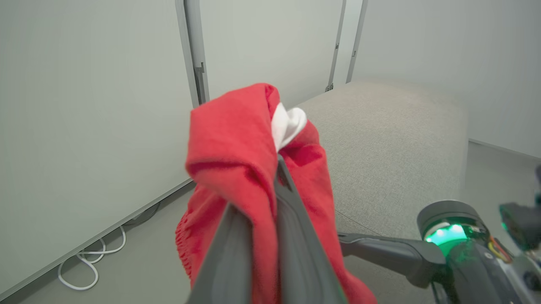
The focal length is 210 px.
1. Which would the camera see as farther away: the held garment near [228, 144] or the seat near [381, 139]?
The seat.
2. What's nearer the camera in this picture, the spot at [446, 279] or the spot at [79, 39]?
The spot at [446, 279].
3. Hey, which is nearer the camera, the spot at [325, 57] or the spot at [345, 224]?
The spot at [345, 224].
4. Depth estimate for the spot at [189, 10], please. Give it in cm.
60 centimetres.
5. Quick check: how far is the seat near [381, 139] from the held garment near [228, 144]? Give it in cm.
55 centimetres.
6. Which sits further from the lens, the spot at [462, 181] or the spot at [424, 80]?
The spot at [424, 80].
